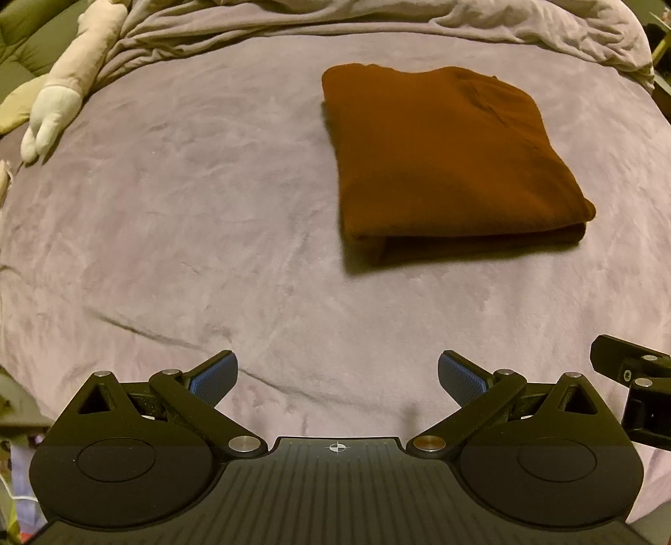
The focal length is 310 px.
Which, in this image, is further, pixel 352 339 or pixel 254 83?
pixel 254 83

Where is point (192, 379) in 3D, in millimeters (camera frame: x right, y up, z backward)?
(-49, -35, -97)

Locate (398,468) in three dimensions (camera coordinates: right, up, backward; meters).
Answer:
(0.012, -0.038, -0.054)

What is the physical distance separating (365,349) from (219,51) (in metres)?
0.62

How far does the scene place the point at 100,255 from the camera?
0.953ft

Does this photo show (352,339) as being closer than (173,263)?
Yes

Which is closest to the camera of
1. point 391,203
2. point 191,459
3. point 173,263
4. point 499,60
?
point 191,459

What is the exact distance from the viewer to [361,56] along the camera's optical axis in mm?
406

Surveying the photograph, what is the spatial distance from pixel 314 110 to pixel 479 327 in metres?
0.31

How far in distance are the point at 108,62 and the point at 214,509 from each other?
0.96 m

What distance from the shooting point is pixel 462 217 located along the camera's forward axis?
0.709ft

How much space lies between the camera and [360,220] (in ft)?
0.74

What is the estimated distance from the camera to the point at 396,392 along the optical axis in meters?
0.21

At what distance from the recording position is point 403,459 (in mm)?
57

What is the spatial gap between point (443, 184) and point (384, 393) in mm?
159

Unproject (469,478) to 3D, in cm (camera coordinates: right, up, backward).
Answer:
(2.6, -3.9, -4.7)

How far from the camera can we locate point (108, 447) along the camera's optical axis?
0.05 metres

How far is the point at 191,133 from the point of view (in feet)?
1.21

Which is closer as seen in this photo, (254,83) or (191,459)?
(191,459)

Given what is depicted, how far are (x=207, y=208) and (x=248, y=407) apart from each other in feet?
0.66

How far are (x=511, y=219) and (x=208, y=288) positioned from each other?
26.0 centimetres

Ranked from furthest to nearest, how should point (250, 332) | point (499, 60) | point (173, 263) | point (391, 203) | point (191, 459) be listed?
point (499, 60)
point (173, 263)
point (250, 332)
point (391, 203)
point (191, 459)

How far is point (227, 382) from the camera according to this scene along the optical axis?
0.12 m
